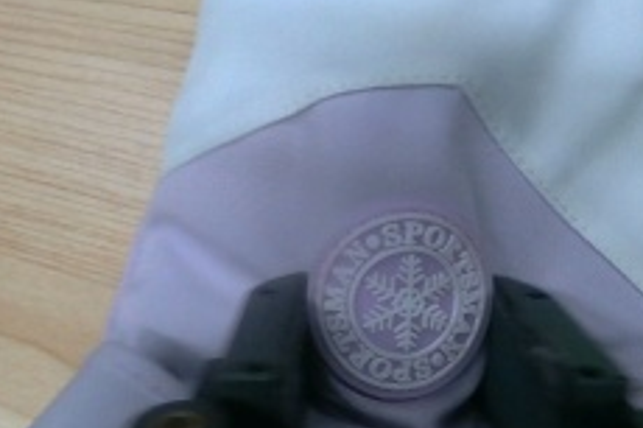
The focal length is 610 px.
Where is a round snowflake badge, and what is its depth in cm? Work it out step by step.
Pixel: (398, 283)
Edges: (326, 353), (477, 258)
Size in pixels = √((477 - 326)² + (353 - 258)²) = 178 px
True size ≈ 2.7 cm
Depth = focal length · true size / size in pixels = 610 · 2.7 / 178 = 9.3 cm
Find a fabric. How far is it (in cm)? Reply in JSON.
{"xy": [538, 104], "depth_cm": 11.4}
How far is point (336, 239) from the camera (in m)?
0.093
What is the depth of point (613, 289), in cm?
10.0
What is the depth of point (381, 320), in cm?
9.0
